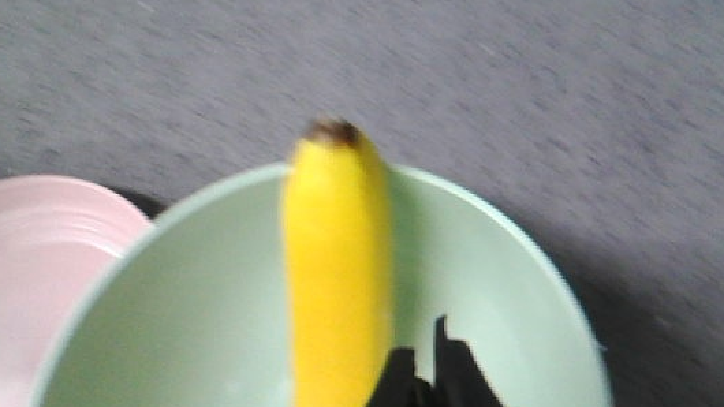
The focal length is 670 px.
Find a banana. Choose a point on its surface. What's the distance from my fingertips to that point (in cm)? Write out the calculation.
Where the fingertips would meet: pixel (434, 398), depth ≈ 11.7 cm
Banana: pixel (335, 194), depth ≈ 21.9 cm
Ahead = object depth - fingertip depth = 21.9 - 11.7 = 10.2 cm
Right of the fingertips ≈ -3.0 cm
Down from the fingertips ≈ -3.8 cm
Straight-line distance = √(ahead² + right² + down²) = √(10.2² + (-3.0)² + (-3.8)²) = 11.3 cm
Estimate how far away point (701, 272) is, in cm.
31.2
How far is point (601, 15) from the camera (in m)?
0.369
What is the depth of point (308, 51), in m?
0.393
